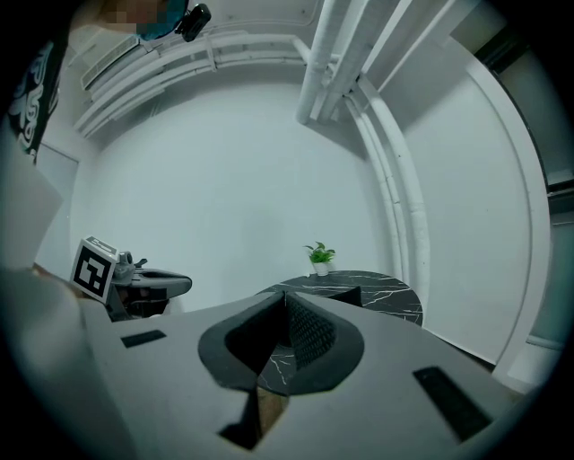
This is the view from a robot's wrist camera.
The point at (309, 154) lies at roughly 102.4 centimeters from the camera.
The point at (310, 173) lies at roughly 101.1 centimeters from the camera.
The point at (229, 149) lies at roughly 95.1 centimeters from the camera.
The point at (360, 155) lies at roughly 107.3 centimeters from the camera.
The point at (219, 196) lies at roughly 92.0 centimeters from the camera.
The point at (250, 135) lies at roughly 97.9 centimeters from the camera.
